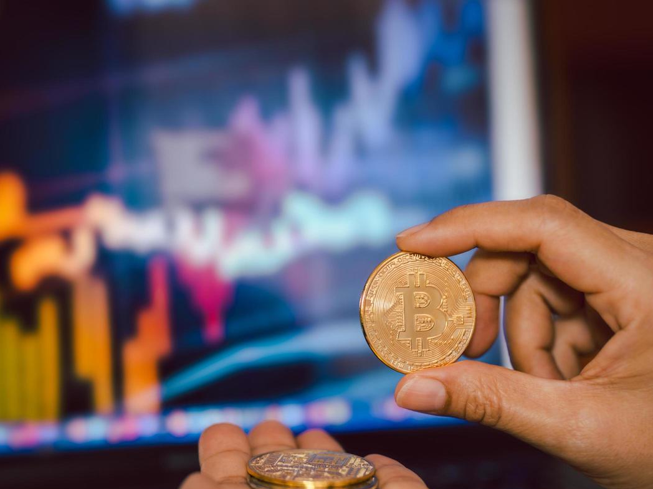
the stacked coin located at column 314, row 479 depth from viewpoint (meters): 0.240
